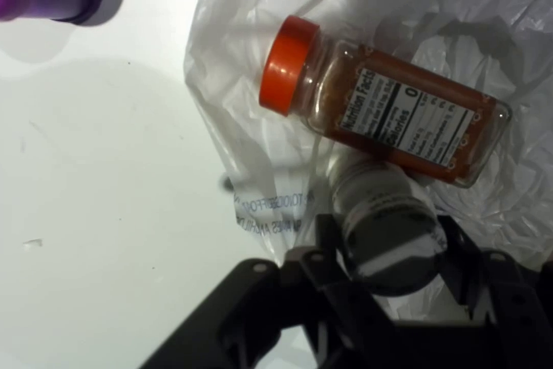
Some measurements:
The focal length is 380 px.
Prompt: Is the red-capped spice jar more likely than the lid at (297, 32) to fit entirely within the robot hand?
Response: no

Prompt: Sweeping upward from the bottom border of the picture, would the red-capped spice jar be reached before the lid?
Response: yes

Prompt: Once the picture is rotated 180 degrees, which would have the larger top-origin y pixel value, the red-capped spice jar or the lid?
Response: the lid

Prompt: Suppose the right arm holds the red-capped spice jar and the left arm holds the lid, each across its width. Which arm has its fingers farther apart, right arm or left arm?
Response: right arm

